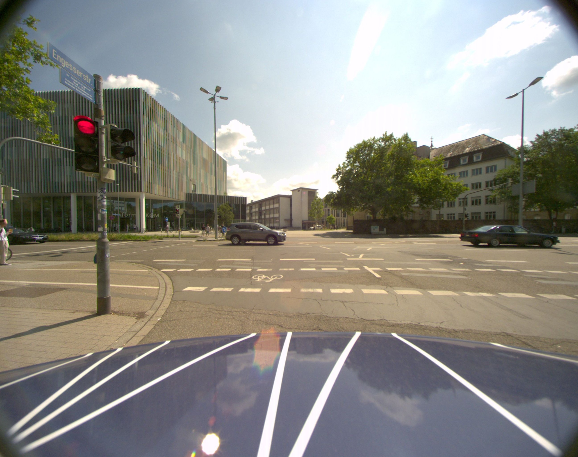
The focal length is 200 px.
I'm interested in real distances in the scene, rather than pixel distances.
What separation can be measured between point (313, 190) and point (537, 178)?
47.4 metres

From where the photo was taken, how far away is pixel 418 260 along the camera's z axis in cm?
984

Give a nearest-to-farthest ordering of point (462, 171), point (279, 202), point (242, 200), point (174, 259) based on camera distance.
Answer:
point (174, 259), point (462, 171), point (242, 200), point (279, 202)

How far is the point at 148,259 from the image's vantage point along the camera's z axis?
10.4 m

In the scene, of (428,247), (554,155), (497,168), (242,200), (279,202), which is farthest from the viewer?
(279,202)

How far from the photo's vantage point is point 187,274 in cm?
706

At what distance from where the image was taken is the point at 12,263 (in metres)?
9.49

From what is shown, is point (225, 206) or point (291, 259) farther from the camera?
point (225, 206)

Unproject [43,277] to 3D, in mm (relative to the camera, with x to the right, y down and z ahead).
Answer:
(-8086, 1520, 6664)

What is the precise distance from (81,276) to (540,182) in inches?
2252

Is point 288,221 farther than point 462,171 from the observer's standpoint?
Yes

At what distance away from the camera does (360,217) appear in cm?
5387

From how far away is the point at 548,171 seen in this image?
31435 mm

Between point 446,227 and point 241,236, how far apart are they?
33758 mm

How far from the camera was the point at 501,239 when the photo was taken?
12.8 metres

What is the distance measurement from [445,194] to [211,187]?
63308 mm

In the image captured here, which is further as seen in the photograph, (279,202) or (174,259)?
(279,202)

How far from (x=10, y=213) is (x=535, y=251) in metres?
78.4

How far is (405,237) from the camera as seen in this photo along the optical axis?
30.2 meters

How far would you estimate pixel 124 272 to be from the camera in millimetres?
7480

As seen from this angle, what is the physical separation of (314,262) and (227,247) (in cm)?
761

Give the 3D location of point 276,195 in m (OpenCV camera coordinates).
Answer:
(-4.53, -11.55, 66.94)

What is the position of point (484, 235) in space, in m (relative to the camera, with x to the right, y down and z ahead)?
(12.55, 0.27, 13.10)
